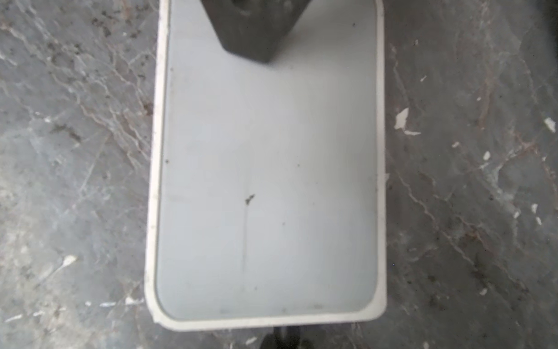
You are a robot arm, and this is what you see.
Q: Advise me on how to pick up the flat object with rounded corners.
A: Grip it gently by its raised rim and keep it level, avoiding pressing on the smooth middle.
Q: Distance, the table at (13, 189) to the point at (268, 189)? In cm, please. No need to be exact.
A: Around 8cm, point to point.
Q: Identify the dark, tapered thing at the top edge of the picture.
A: It looks like part of the gripper.
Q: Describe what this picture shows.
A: A pale rectangular panel with a white rim and rounded corners lies on a dark gray, veined surface strewn with small white flecks, with a dark tapered piece reaching in from the top.
